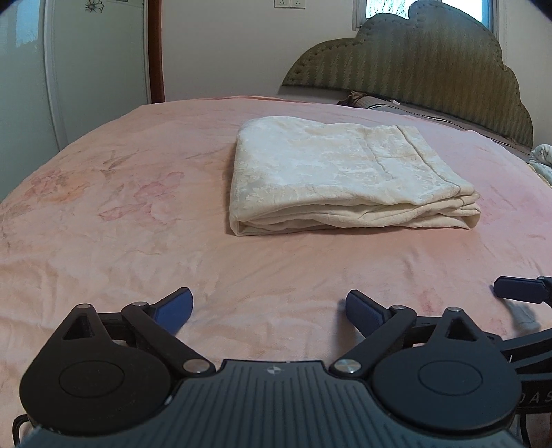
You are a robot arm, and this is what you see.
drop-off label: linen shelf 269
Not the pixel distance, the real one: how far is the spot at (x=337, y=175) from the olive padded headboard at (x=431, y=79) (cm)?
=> 152.2
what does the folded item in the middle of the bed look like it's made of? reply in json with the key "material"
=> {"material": "fabric"}
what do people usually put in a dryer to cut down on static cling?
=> dryer sheets
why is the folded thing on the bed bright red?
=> it's not red, it's cream
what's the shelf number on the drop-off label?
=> shelf 269
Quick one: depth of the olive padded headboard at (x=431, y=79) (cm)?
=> 112.5
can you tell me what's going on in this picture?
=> a black gripper is held over a bed with a pale pinkish cover, with a folded cream cloth item lying on it and a scalloped padded headboard behind.
